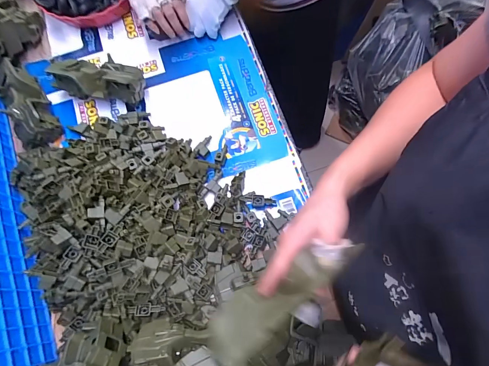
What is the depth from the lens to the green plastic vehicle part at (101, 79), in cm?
58.2
